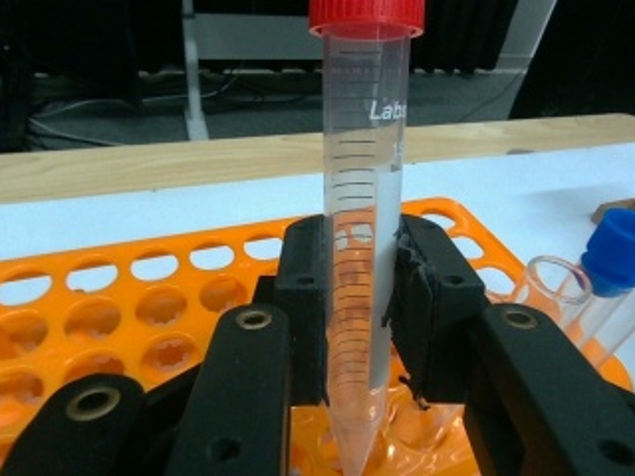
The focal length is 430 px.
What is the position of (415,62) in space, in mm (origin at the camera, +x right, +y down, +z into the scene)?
(515, -922, 2256)

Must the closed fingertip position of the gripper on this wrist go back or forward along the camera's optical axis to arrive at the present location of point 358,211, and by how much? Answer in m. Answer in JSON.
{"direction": "back", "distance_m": 0.038}

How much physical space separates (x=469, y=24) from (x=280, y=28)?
1201 mm

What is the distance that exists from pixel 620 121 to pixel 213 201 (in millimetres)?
523

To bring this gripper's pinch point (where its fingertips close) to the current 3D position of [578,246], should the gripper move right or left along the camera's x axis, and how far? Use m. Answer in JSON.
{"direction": "right", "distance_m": 0.168}

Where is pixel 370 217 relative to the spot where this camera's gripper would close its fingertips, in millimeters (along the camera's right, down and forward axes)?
(-1, -11, -38)

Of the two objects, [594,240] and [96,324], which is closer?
[594,240]

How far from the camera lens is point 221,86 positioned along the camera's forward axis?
6.175 ft

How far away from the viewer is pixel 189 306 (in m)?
0.157

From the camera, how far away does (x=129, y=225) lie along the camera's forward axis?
25.6cm

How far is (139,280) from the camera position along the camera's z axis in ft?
0.536

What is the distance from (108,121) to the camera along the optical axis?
62.96 inches

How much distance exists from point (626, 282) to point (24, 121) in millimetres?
1729

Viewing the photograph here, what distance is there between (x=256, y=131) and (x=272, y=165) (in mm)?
1356

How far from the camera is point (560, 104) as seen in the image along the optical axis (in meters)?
1.253

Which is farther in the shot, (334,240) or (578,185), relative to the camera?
(578,185)

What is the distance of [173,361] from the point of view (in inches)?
5.57

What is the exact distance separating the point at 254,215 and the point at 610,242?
20.6cm

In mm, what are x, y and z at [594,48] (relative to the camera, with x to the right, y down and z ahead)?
(730, -500, 1126)

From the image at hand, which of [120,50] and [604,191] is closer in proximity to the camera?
[604,191]

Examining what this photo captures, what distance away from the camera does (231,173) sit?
0.346 m

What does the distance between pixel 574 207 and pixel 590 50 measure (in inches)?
42.39

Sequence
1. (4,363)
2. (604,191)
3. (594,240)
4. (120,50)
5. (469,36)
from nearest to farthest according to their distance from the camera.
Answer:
(594,240) → (4,363) → (604,191) → (120,50) → (469,36)

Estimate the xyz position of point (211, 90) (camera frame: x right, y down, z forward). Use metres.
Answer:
(-0.454, -0.632, 1.842)

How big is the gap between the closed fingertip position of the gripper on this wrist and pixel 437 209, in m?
0.123

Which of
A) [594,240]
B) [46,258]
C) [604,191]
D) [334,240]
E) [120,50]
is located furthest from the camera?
[120,50]

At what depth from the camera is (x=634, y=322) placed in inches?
5.27
